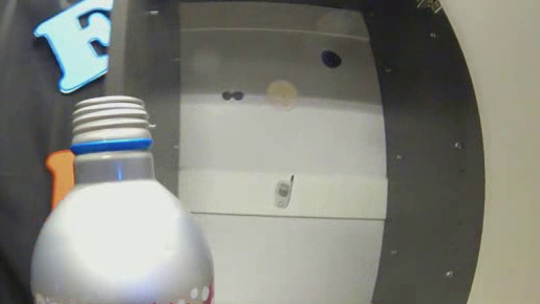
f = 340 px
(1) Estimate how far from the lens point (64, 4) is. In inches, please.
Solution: approximately 32.0 inches
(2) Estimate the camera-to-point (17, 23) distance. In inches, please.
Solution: approximately 30.5 inches
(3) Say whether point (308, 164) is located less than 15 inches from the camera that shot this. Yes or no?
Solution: no
